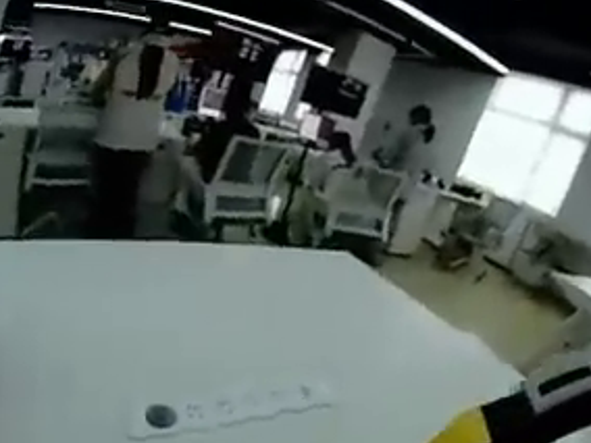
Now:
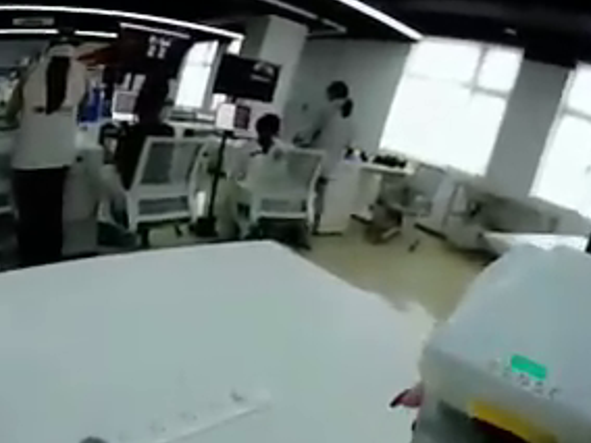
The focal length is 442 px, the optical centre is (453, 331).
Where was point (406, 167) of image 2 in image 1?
[482, 199]
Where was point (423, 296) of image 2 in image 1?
[485, 327]
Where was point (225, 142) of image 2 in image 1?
[307, 151]
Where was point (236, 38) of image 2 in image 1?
[325, 50]
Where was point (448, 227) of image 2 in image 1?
[516, 263]
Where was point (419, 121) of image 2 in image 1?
[498, 155]
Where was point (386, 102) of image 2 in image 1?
[467, 133]
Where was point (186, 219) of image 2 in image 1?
[261, 220]
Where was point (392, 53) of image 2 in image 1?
[477, 84]
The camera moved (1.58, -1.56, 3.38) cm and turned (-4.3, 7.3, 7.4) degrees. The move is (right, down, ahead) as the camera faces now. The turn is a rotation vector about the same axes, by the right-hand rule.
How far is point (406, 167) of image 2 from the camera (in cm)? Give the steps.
Match in image 1: (482, 199)
Lens distortion: too large to triangulate
Estimated depth: about 484.6 cm
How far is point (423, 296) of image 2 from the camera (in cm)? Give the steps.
Match in image 1: (485, 327)
Lens distortion: small
With the camera's turn undone = (485, 327) rotated by (4.3, -7.3, -7.4) degrees = (426, 293)
Parallax in x = 426 - 423 = 3 px, too small to triangulate
Estimated depth: about 339.0 cm
